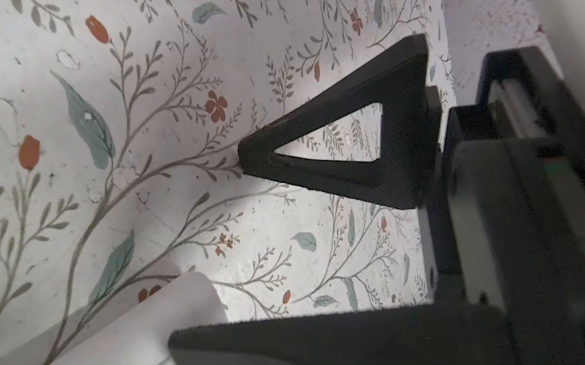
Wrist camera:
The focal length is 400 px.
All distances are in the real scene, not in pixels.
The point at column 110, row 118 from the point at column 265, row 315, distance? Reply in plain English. That's roughly 4.7 inches.
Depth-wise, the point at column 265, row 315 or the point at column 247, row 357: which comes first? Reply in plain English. The point at column 247, row 357, by the look of it.
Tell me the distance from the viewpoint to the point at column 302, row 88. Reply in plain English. 9.7 inches from the camera.
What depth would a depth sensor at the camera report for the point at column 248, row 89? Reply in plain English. Somewhere near 7.9 inches.
